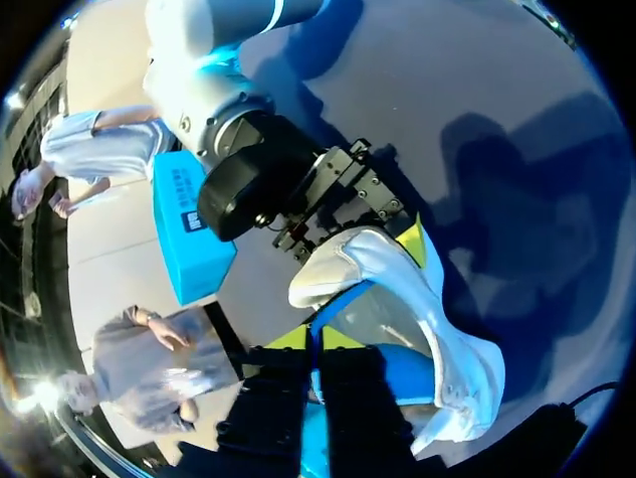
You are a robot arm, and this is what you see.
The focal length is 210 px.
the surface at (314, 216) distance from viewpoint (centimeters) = 27.1
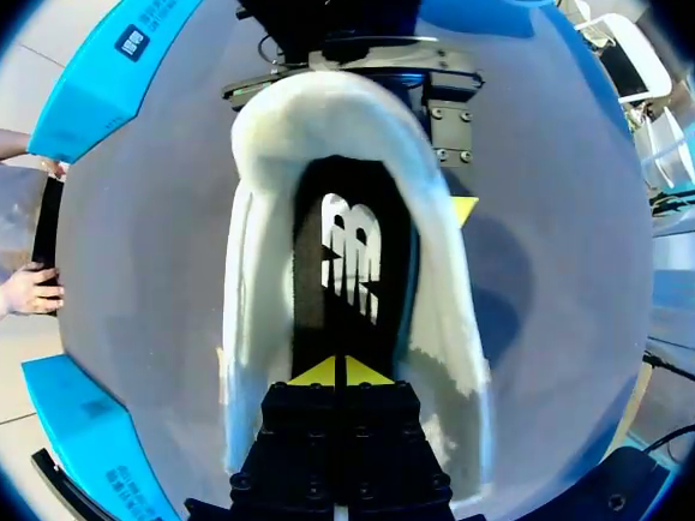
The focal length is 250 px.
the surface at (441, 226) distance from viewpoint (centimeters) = 7.3
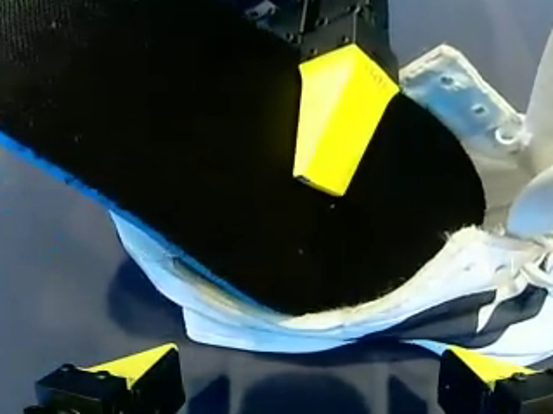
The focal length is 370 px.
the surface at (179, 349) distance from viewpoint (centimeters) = 18.7
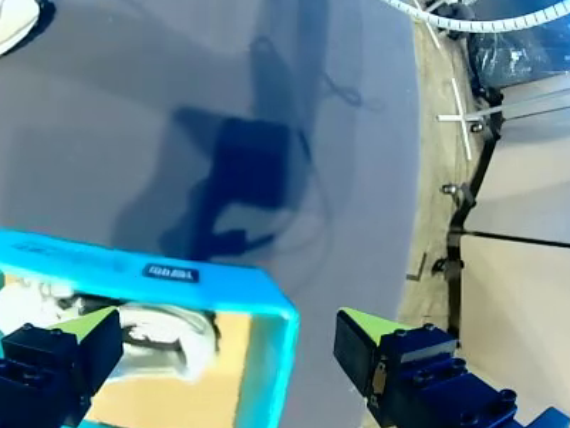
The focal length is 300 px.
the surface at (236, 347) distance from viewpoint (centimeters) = 37.0
